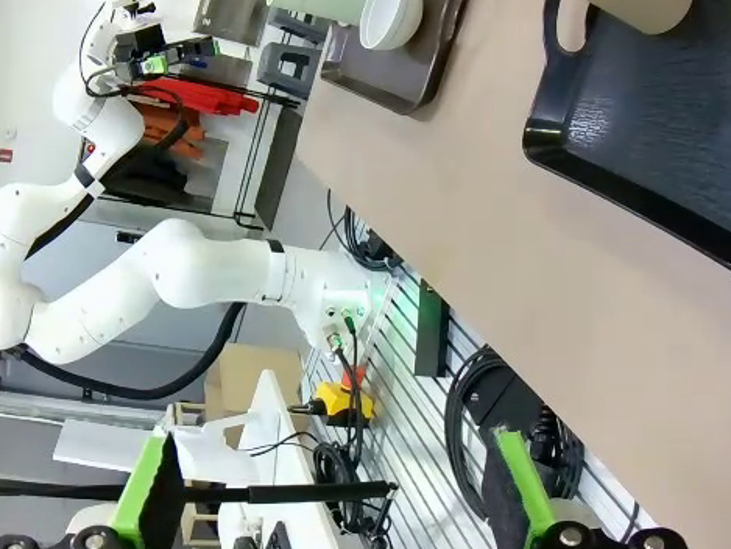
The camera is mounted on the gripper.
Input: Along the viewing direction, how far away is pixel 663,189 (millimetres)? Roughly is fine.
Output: 348 millimetres
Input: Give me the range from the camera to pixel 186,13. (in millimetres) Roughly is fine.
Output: 3332 millimetres
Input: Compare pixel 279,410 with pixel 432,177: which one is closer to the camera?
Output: pixel 432,177
